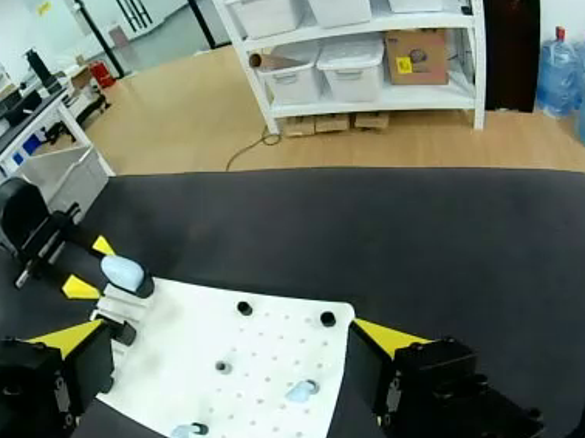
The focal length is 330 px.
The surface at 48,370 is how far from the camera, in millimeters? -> roughly 54 millimeters
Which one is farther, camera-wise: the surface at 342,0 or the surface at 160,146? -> the surface at 160,146
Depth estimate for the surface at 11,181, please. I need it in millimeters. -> roughly 261 millimeters
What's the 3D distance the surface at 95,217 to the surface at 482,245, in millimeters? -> roughly 557 millimeters
